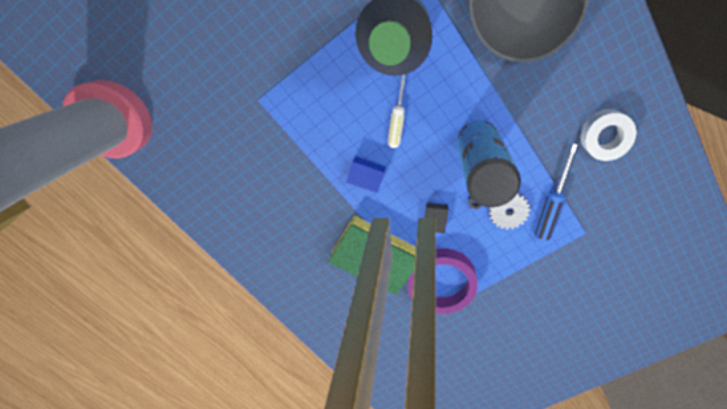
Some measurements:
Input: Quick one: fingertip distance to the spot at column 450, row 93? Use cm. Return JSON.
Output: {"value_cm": 39.1}
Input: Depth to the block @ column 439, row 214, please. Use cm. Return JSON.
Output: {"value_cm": 55.4}
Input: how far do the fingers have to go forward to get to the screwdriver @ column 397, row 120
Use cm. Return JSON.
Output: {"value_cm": 37.0}
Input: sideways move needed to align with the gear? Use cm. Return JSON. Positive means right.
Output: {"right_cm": 11.5}
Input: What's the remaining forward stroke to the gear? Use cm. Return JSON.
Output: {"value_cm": 37.2}
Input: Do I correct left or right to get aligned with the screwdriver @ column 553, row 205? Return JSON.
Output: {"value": "right"}
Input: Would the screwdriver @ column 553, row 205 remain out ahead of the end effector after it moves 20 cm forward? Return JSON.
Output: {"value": true}
